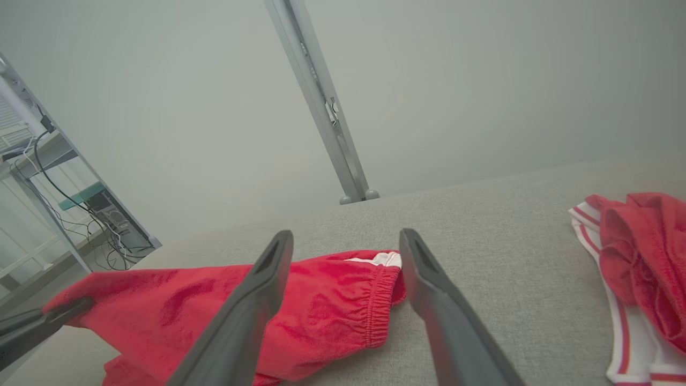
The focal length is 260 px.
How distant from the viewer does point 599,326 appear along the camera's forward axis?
15.9 cm

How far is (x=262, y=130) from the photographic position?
0.726m

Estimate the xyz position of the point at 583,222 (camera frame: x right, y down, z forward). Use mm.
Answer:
(207, 27, 222)

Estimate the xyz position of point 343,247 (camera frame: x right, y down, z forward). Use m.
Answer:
(0.001, 0.070, 0.331)

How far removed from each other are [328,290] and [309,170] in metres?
0.571

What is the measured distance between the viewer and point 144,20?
626 mm

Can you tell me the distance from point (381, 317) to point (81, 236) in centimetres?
178.7

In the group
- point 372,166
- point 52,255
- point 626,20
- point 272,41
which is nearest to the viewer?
point 626,20

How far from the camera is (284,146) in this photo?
0.736 m

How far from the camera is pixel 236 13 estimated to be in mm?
588

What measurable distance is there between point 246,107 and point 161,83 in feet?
0.800

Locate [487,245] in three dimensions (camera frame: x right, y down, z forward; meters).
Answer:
(0.138, 0.052, 0.252)

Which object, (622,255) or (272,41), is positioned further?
(272,41)

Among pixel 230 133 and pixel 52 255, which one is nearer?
pixel 230 133

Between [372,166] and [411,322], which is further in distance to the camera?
[372,166]

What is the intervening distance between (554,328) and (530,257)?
0.067m

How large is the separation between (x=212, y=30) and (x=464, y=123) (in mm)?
624

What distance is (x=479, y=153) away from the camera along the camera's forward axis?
0.611 m

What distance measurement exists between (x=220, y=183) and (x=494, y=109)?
78.4 cm

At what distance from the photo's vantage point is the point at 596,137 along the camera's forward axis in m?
0.523

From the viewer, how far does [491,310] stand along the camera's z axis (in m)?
0.195

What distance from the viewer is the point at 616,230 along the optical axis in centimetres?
17.3

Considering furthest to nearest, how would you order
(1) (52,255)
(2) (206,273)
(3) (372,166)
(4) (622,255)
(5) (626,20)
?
(1) (52,255) > (3) (372,166) > (5) (626,20) > (2) (206,273) > (4) (622,255)
